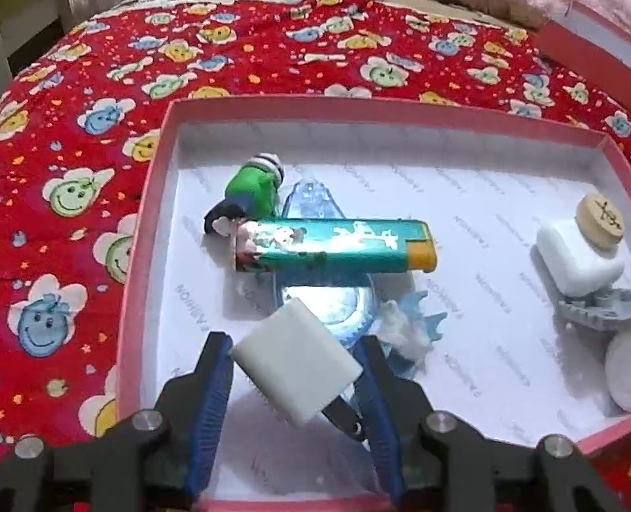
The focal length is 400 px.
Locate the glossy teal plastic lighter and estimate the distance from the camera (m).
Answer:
(336, 246), 0.149 m

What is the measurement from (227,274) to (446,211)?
4.47 inches

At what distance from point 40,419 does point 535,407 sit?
0.204 m

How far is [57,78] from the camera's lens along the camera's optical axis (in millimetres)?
265

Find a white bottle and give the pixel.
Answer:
[578, 253]

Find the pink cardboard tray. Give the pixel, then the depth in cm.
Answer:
[149, 214], 14.7 cm

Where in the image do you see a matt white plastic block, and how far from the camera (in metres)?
[298,366], 0.101 metres

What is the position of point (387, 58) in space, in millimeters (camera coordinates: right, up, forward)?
(61, 161, 296)

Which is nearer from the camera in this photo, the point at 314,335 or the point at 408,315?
the point at 314,335

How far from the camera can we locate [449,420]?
0.076 m

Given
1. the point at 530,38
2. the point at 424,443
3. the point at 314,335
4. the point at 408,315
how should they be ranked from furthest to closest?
the point at 530,38, the point at 408,315, the point at 314,335, the point at 424,443

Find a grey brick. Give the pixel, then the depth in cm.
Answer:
(604, 305), 15.5 cm

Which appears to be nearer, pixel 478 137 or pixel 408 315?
pixel 408 315

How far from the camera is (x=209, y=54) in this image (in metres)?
0.292

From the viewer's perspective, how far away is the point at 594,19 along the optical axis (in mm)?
424

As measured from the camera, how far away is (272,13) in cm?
37.8

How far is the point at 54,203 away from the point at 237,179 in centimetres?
10.1

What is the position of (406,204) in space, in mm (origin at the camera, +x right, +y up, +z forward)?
(46, 26, 197)

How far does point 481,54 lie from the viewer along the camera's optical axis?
363mm

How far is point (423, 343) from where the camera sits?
0.468 feet

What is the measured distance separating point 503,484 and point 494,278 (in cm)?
12.8

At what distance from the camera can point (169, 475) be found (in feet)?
0.207
